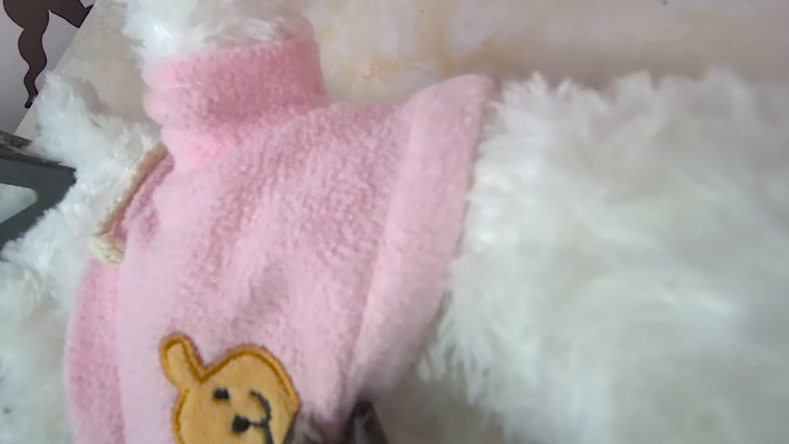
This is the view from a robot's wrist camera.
Prompt: Would a rightward sideways sweep of the gripper, in the camera's view, be the direction that could clip the teddy bear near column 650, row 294?
Response: Yes.

Prompt: If the teddy bear is ranked as more distant from the camera than the pink hoodie, is that ranking correct or wrong?
Response: Wrong.

Prompt: Which way does the teddy bear slide in the picture if it's pulled toward the pink hoodie, right or left?
Response: Left.

